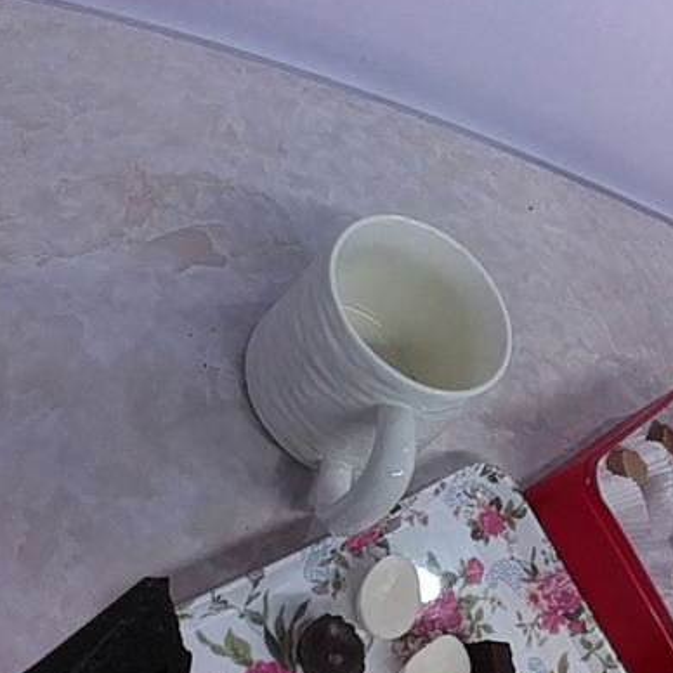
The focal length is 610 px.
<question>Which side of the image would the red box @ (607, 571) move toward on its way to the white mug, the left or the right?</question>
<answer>left</answer>
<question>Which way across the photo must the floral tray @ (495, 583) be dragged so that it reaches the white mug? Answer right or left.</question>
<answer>left</answer>
